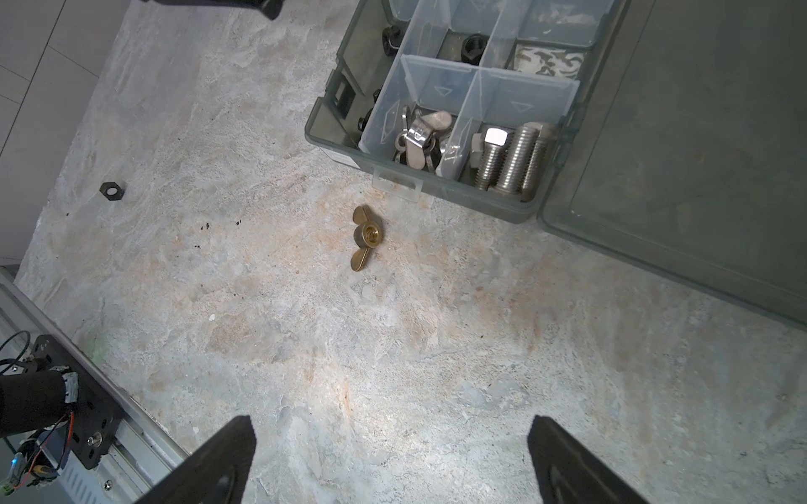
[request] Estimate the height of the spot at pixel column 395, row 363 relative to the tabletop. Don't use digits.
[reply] zero millimetres
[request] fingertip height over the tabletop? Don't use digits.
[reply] one hundred forty-eight millimetres
